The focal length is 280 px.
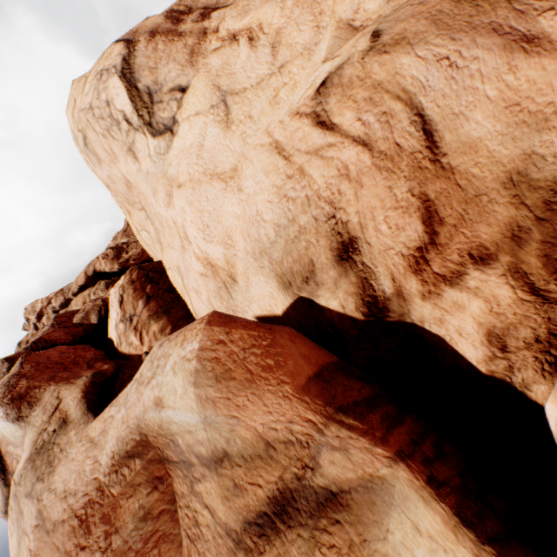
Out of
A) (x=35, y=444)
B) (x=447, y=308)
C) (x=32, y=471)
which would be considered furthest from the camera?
(x=35, y=444)

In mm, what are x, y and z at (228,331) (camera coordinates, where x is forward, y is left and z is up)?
(3641, 654, -688)

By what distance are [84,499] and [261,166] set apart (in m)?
5.73

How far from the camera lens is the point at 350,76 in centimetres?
372

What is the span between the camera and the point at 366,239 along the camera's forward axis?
11.7 ft

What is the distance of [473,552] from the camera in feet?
8.09

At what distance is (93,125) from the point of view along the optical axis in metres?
8.53

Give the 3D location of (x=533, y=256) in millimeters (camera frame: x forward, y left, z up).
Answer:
(2850, -2614, 227)

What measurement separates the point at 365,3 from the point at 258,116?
241cm

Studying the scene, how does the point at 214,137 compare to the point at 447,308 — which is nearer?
the point at 447,308

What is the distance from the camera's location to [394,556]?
9.31ft

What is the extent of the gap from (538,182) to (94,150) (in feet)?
37.8

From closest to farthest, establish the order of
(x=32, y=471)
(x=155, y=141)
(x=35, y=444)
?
(x=32, y=471)
(x=35, y=444)
(x=155, y=141)

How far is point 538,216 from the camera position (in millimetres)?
2945

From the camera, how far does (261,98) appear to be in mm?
5391

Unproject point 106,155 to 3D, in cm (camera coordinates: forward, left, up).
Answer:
(911, 562, 403)

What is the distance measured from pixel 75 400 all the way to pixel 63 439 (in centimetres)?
96

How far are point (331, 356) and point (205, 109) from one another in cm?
586

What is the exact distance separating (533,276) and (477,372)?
4.32 ft

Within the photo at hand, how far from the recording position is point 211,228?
5469mm

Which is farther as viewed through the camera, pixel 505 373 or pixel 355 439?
pixel 505 373

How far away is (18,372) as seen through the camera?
7.65 metres

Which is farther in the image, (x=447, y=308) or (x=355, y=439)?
(x=447, y=308)
